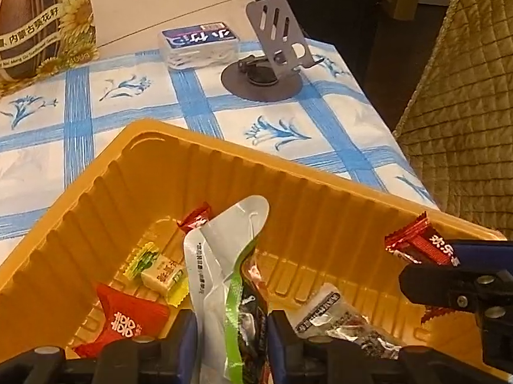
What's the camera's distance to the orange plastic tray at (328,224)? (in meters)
0.287

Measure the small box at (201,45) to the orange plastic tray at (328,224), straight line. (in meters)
0.280

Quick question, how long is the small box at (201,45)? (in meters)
0.088

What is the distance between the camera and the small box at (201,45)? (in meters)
0.463

